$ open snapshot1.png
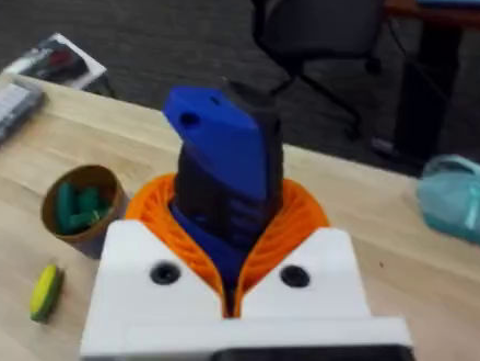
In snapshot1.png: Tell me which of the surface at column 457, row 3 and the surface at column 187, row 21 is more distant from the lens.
The surface at column 187, row 21
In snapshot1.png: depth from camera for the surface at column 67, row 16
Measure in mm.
3068 mm
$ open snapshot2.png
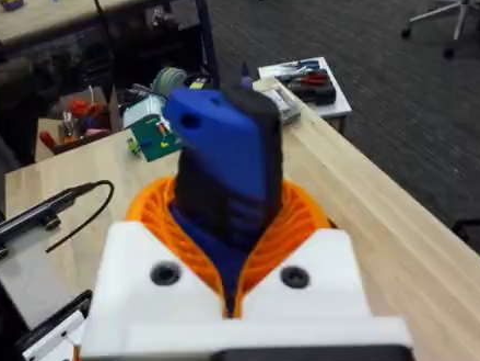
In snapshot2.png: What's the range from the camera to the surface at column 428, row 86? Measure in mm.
2559 mm
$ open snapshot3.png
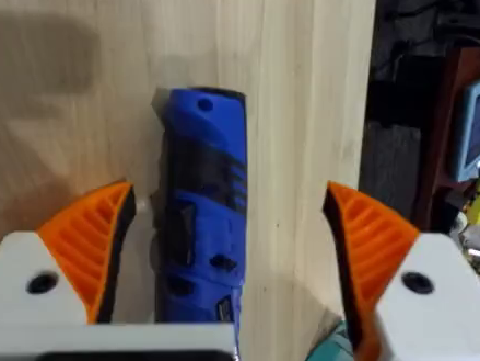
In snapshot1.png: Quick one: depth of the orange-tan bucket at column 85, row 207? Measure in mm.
693 mm
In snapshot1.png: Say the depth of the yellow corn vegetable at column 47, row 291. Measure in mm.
643 mm
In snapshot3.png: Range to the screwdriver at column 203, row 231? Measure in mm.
211 mm
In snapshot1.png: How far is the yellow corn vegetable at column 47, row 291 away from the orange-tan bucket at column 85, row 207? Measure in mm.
150 mm
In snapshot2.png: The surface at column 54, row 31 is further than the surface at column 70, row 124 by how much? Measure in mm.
804 mm
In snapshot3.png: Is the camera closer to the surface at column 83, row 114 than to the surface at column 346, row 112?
Yes
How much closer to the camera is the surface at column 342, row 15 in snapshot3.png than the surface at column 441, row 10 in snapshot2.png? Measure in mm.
2717 mm
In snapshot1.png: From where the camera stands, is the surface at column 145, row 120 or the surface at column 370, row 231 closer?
The surface at column 370, row 231
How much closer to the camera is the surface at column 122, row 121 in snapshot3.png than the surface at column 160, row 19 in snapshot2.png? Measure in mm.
2768 mm
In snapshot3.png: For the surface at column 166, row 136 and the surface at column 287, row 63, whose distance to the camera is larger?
The surface at column 287, row 63
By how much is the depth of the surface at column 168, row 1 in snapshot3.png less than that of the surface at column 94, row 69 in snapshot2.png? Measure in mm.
2661 mm
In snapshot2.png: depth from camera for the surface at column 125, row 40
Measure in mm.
2701 mm
